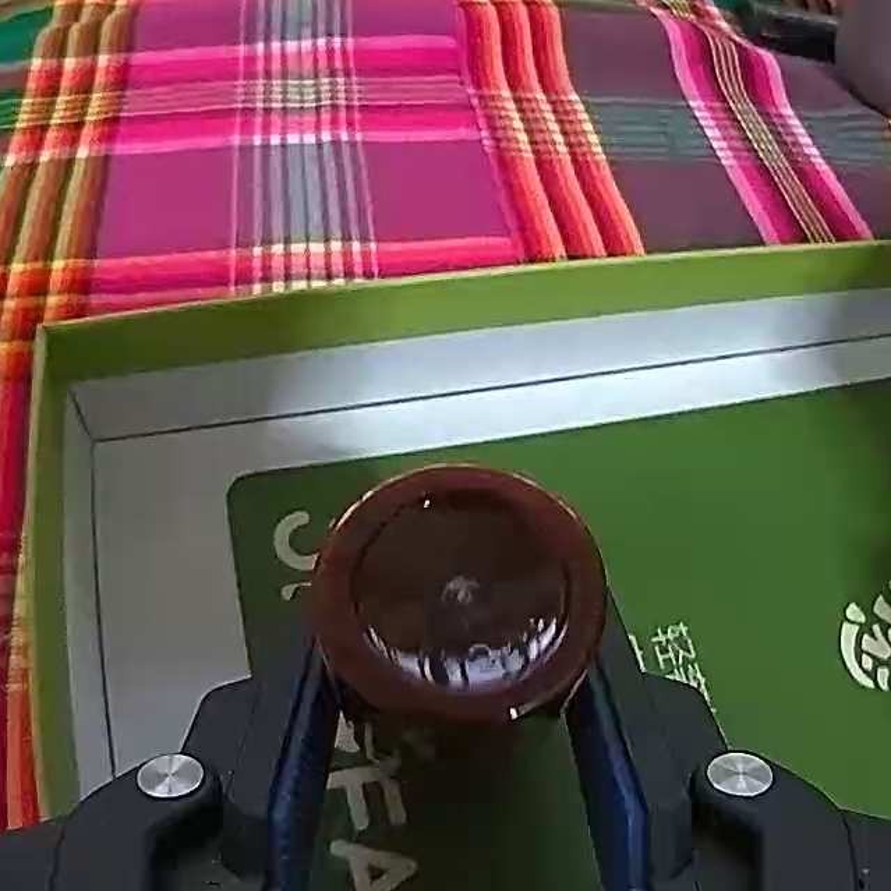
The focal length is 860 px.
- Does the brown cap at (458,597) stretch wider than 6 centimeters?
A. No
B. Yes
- A. No
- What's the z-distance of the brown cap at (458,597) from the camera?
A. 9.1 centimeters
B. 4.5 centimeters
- A. 9.1 centimeters
